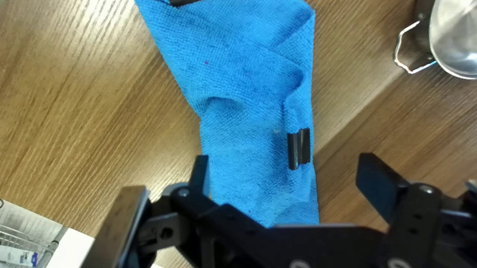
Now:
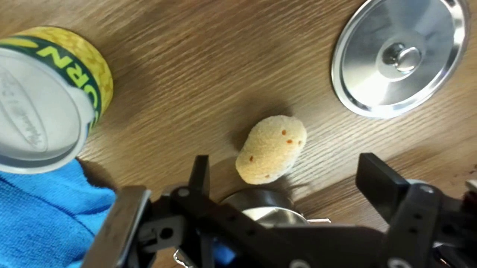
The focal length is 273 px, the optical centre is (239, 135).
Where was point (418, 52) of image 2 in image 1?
out of view
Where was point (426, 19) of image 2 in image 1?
out of view
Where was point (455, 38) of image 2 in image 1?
out of view
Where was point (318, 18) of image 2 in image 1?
out of view
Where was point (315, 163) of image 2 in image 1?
out of view
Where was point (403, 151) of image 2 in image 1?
out of view
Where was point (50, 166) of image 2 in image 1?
out of view
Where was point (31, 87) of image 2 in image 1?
out of view
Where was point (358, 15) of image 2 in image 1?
out of view
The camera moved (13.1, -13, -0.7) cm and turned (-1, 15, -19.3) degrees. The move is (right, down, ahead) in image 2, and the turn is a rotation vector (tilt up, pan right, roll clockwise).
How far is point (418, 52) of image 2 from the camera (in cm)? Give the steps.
In image 1: out of view, so can't triangulate
Depth ≈ 19.3 cm
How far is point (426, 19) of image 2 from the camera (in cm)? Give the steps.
In image 1: out of view, so can't triangulate
Depth ≈ 18.4 cm
